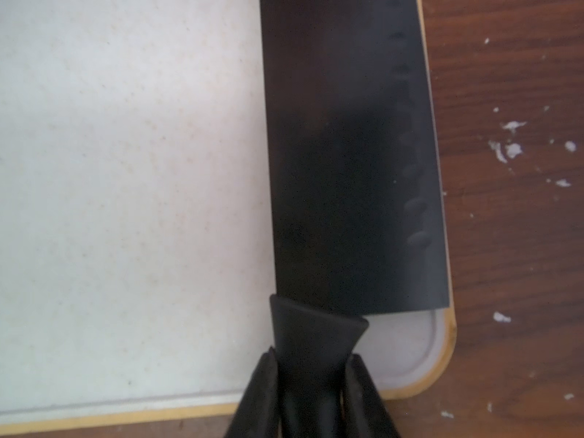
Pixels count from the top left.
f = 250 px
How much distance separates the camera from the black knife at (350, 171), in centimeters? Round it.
10 centimeters.
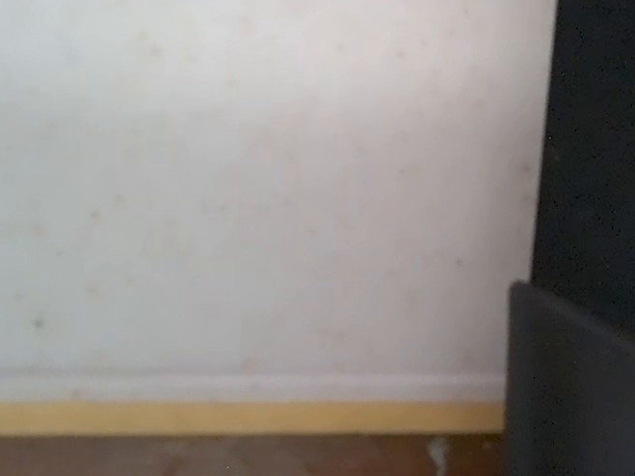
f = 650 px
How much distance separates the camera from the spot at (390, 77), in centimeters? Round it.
11 centimeters.
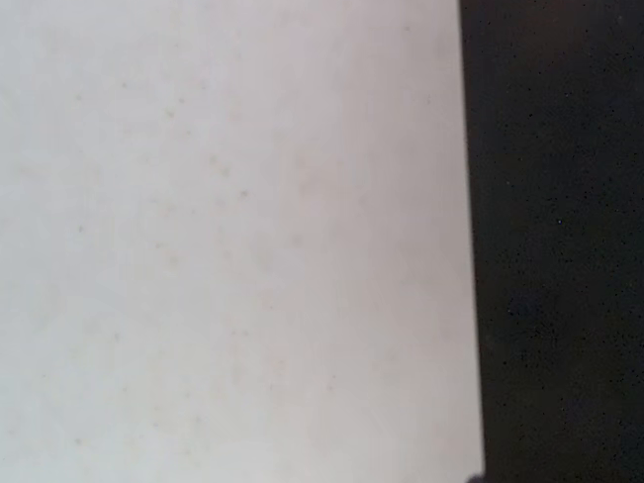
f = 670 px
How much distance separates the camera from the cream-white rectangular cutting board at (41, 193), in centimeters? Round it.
17 centimeters.
